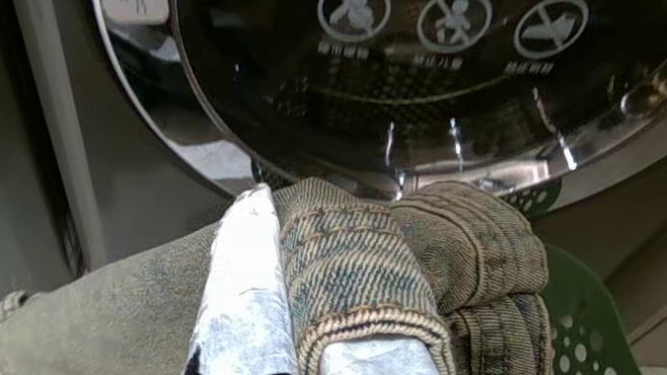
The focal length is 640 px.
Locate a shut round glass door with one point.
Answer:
(450, 21)

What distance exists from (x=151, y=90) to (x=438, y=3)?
0.226 meters

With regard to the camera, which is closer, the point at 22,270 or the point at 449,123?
the point at 449,123

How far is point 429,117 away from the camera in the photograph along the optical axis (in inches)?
21.75

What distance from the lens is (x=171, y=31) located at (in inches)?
18.03

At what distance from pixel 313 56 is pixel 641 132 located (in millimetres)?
273

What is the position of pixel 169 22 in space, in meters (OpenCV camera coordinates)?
(-0.118, -0.118, 0.452)

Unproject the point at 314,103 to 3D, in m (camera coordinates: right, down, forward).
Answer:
(-0.018, -0.068, 0.531)

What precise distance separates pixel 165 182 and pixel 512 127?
31.7cm

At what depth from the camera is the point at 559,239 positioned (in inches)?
28.40

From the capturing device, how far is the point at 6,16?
52.1 centimetres

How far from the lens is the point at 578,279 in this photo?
2.301ft

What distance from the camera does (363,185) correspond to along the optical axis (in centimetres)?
60.0

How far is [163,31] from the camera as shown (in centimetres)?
45.8

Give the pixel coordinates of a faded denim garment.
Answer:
[95,327]

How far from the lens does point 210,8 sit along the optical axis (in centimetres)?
45.3

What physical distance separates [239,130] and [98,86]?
12.3cm

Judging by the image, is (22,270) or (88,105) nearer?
(88,105)
